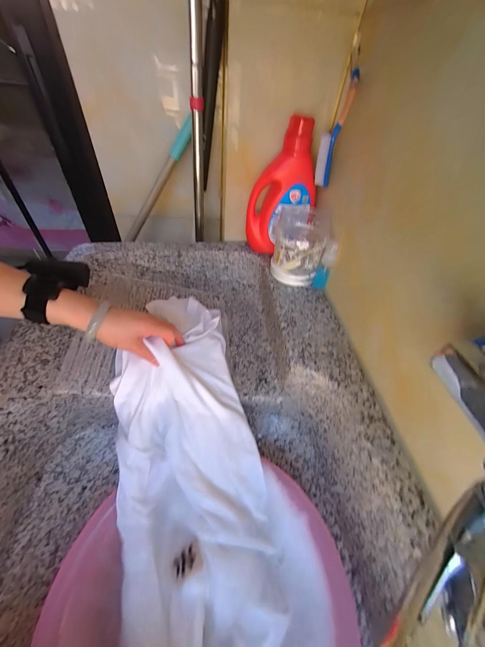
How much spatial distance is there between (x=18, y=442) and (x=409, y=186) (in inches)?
34.97

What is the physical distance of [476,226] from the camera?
57.2 centimetres

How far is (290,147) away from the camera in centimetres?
44.7

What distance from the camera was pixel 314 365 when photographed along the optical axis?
14.61 inches

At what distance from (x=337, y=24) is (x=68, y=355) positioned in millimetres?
789

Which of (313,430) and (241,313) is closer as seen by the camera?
(313,430)

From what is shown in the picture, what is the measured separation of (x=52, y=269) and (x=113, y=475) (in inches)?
13.87

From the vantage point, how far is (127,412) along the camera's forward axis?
0.364 metres

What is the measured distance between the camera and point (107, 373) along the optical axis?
390 millimetres

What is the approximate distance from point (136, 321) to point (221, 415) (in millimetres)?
190

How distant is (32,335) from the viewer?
38.3cm

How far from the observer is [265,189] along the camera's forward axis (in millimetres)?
491

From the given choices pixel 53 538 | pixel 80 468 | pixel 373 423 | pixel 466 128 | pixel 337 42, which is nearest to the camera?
pixel 373 423

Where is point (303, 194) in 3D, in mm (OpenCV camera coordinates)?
(121, -256, 492)

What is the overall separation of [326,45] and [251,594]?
958 millimetres

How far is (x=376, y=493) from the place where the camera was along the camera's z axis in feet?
0.930

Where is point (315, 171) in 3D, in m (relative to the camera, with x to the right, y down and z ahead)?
(0.139, -0.287, 0.469)

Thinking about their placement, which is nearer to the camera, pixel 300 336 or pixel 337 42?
pixel 300 336

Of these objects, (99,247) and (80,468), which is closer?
(80,468)

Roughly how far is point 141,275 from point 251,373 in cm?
32.6

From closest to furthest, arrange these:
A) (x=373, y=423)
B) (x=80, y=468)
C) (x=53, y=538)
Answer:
(x=373, y=423), (x=53, y=538), (x=80, y=468)

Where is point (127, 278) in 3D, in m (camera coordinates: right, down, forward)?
(-0.247, -0.098, 0.535)

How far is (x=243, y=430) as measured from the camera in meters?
0.390
